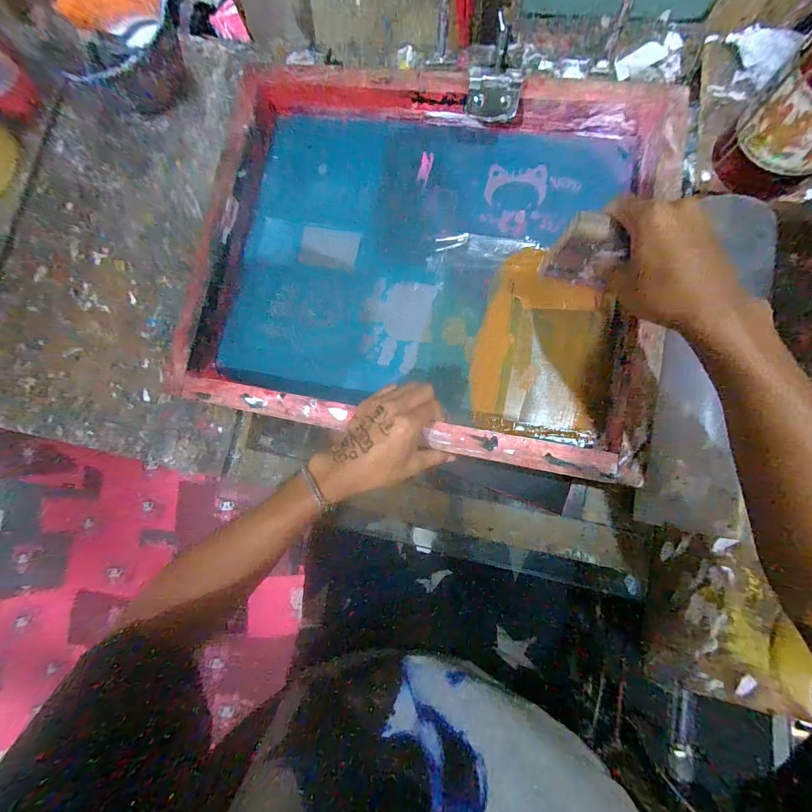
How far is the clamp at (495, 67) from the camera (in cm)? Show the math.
Edges: (502, 5), (490, 124)
Real size ≈ 14.1 cm
Apparent size = √((502 − 490)² + (124 − 5)²) = 120 px
Focal length ≈ 350 px
Depth = focal length × real size ÷ apparent size = 350 × 14.1 ÷ 120 = 41.1 cm
